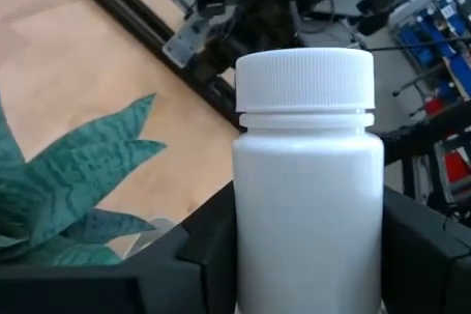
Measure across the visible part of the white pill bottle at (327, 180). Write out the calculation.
Real size ≈ 3.7 cm
Edge pixels: (233, 180), (383, 180)
Apparent size = 383 − 233 = 150 px
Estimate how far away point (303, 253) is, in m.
0.076
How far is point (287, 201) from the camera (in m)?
0.077
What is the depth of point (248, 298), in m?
0.083
